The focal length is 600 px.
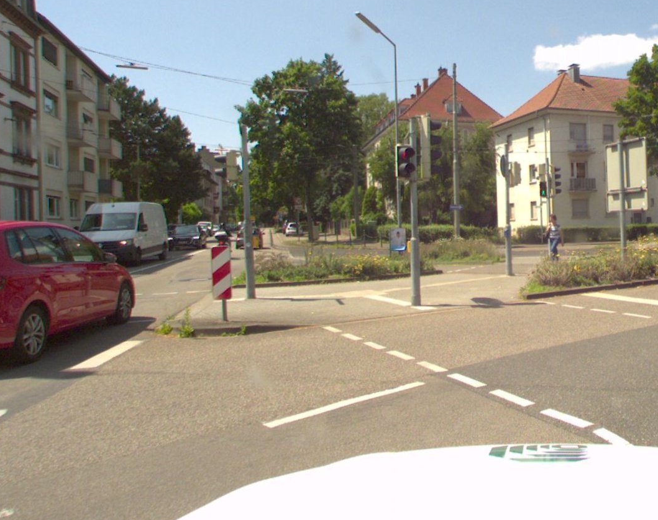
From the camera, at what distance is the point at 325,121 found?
45.4m

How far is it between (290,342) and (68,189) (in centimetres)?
3584

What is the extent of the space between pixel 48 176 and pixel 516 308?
3357cm

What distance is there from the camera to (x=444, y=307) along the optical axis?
10375 millimetres

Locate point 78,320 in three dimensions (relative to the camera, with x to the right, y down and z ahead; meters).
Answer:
(-2.91, 0.72, 9.18)

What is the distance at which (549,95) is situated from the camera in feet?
146

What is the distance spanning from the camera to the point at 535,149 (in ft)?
145

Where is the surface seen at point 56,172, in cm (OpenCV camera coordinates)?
(-1385, -492, 3958)

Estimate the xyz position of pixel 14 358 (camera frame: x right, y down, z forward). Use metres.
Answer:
(-3.01, 0.97, 7.77)

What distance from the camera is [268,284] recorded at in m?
15.1

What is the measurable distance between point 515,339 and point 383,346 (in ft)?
5.28

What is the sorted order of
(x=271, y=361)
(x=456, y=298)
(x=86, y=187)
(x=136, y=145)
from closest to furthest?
(x=271, y=361) → (x=456, y=298) → (x=86, y=187) → (x=136, y=145)

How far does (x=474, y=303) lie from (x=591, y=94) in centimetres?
4063

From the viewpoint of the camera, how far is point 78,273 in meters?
9.26

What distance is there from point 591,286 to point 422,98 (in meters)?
51.0

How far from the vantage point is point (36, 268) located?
27.2 feet

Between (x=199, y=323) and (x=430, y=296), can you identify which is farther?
(x=430, y=296)

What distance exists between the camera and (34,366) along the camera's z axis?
7.79m

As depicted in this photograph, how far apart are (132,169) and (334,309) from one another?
48.7 meters

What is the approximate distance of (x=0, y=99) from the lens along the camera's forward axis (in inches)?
1261

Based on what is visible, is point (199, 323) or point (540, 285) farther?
point (540, 285)

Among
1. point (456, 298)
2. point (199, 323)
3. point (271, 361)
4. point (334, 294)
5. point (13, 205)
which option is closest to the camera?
point (271, 361)

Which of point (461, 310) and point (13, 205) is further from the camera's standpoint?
point (13, 205)
